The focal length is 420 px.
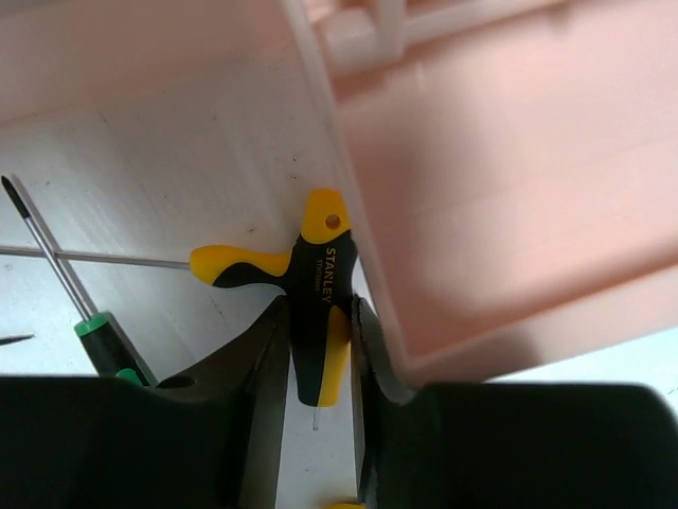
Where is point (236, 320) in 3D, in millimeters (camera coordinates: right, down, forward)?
(-37, 21, 149)

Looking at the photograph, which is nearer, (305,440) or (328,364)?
(328,364)

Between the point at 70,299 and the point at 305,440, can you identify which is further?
the point at 305,440

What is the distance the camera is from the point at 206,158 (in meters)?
0.134

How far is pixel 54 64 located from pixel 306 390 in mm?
129

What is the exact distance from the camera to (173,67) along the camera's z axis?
0.413ft

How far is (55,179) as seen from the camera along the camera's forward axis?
13.0 centimetres

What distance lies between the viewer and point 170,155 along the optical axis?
5.20 inches

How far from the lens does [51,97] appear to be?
0.124 metres

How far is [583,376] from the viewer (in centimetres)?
17.4

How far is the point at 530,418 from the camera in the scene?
0.105 ft

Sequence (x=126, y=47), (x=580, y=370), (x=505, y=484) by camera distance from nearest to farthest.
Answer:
(x=505, y=484)
(x=126, y=47)
(x=580, y=370)

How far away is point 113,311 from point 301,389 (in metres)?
0.070

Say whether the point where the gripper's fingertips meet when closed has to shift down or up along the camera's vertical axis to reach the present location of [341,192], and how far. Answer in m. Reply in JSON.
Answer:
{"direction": "up", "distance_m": 0.039}

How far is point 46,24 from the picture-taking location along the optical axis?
0.119 m

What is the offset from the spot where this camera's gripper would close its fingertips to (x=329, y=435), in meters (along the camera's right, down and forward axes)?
(0.003, 0.053, 0.016)

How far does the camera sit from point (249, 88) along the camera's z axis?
130 millimetres

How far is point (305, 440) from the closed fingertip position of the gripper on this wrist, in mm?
57

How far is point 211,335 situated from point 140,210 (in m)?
0.049

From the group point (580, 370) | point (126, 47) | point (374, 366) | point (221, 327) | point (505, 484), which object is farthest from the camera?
point (580, 370)

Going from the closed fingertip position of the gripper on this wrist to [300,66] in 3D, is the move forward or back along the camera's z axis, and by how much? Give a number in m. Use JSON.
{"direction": "back", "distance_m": 0.019}

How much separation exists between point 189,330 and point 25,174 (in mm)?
71

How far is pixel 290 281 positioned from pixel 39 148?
0.287 feet

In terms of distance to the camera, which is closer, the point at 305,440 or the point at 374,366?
the point at 374,366

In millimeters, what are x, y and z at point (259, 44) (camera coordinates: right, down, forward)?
(-25, -67, 127)

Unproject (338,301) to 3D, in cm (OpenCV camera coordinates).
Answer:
(0.0, 1.3, 13.5)

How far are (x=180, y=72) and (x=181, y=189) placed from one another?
3.6 centimetres
